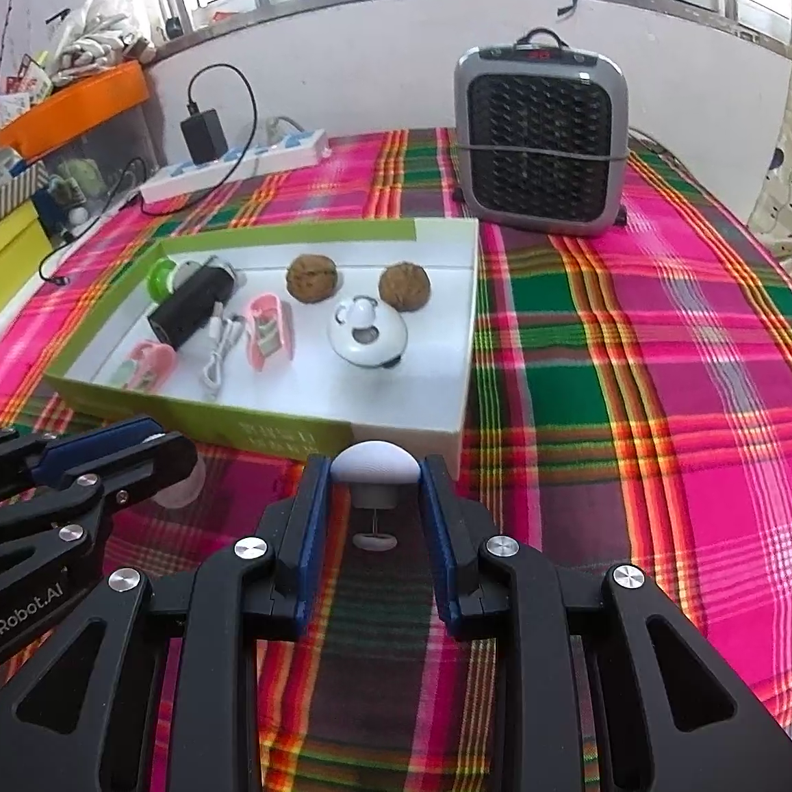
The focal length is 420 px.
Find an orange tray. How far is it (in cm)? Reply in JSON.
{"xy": [93, 101], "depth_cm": 41.6}
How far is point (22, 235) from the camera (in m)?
0.40
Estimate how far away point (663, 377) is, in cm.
17.5
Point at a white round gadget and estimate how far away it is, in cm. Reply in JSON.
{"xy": [367, 333], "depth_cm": 20.1}
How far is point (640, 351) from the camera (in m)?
0.19
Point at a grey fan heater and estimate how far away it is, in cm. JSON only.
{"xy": [542, 113], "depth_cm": 21.1}
